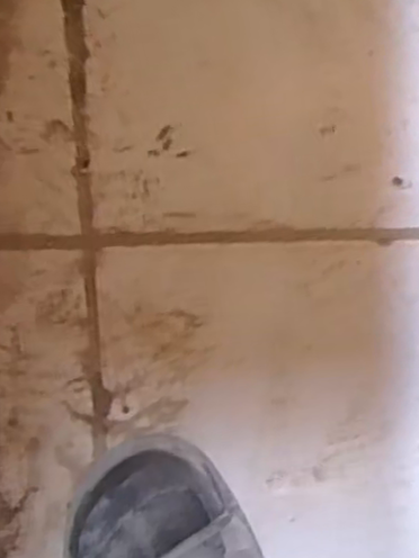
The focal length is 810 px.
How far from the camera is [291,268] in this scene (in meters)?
0.426

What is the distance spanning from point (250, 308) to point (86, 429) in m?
0.116

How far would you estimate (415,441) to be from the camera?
441 millimetres

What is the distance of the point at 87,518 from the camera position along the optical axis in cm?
44.0

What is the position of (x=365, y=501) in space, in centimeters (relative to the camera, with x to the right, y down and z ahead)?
(8.9, 12.7, 45.2)

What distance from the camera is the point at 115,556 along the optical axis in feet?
1.390

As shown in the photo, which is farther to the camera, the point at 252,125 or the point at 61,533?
the point at 61,533

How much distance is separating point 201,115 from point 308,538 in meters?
0.245

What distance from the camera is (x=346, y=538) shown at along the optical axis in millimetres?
457

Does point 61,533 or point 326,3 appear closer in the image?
point 326,3

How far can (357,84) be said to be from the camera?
41.1 centimetres

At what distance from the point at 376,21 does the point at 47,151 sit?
0.600ft

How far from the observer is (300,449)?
44.5 centimetres

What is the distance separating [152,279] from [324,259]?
3.66 inches

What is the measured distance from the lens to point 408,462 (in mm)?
444

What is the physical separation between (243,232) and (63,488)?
0.178m

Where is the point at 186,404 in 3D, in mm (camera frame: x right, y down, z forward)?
(-12, 69, 446)

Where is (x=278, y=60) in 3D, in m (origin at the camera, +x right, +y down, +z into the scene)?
(0.036, -0.112, 0.411)

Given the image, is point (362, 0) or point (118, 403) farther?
point (118, 403)

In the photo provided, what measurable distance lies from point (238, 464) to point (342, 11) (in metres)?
0.248

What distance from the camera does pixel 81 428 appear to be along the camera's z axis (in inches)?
17.93
